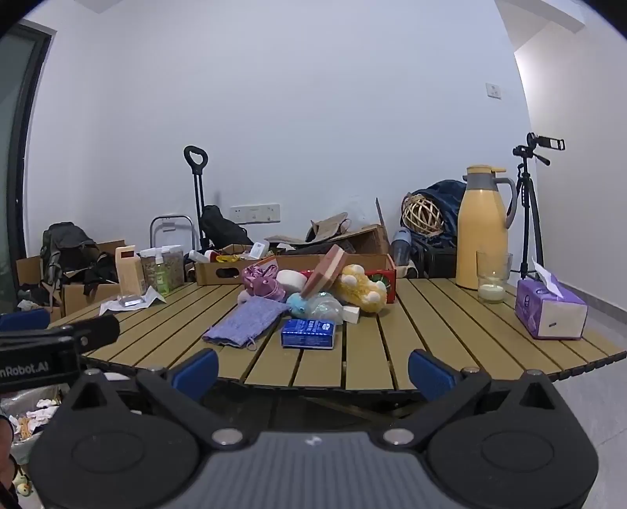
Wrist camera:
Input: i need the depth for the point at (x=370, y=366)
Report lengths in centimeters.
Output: Its depth is about 34.6 cm.
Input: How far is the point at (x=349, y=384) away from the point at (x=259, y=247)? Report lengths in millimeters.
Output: It comes to 586 mm.
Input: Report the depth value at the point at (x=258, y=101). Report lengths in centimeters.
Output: 124.0 cm from the camera.
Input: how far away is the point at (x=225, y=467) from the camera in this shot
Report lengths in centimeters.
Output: Close to 4.5 cm.
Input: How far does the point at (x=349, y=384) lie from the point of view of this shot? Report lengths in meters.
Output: The camera is 0.310 m from the point at (x=349, y=384).
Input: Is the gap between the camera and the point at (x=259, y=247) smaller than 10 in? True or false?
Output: false
